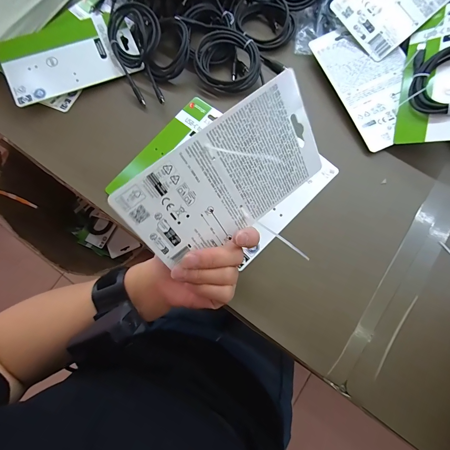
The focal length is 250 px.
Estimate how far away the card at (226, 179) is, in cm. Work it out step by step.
Endpoints: (112, 208), (296, 77)
True size ≈ 19.6 cm
Size in the image = √((296 - 112)² + (208 - 77)²) = 226 px
Depth = focal length × true size / size in the image = 250 × 19.6 / 226 = 21.7 cm
